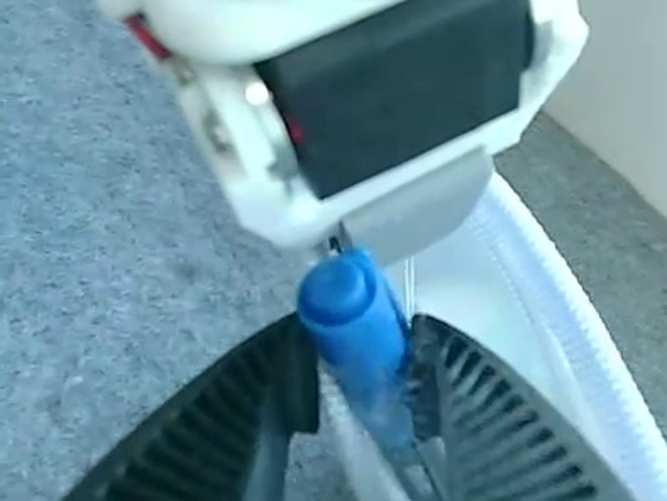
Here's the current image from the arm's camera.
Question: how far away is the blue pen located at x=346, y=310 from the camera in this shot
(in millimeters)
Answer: ~114 millimeters

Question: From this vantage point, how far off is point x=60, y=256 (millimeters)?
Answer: ~347 millimeters

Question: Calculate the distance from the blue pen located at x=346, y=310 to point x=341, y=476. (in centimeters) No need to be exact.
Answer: ~20 centimeters

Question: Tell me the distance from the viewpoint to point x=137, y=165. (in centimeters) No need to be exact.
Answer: ~40 centimeters

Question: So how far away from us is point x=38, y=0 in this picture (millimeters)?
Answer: ~490 millimeters

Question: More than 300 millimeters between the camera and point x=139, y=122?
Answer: Yes

